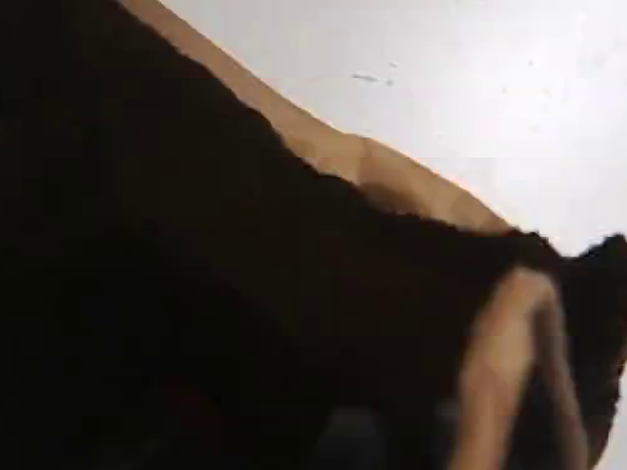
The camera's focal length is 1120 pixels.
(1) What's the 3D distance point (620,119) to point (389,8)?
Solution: About 13.5 centimeters.
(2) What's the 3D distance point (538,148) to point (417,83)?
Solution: About 7.0 centimeters.
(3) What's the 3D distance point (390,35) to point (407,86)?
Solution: About 3.6 centimeters.
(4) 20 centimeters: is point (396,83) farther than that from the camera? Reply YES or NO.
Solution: YES
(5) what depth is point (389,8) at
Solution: Somewhere near 58.7 centimeters.
